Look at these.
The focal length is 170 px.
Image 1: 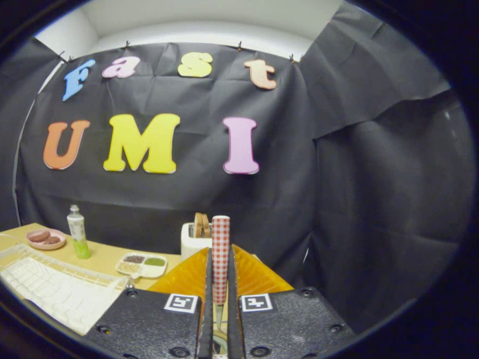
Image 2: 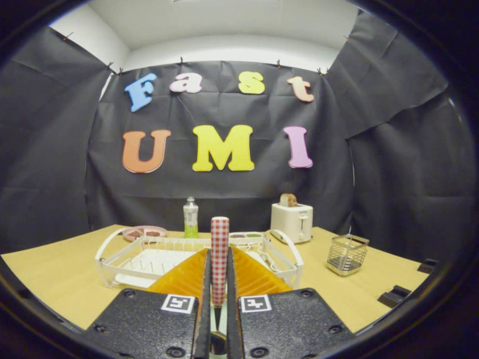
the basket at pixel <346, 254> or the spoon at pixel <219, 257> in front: the spoon
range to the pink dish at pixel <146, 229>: 70 cm
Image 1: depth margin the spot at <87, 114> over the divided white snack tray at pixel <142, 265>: 12 cm
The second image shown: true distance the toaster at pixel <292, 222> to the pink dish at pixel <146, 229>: 66 cm
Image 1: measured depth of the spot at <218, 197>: 77 cm
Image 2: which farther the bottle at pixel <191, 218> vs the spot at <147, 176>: the spot at <147, 176>
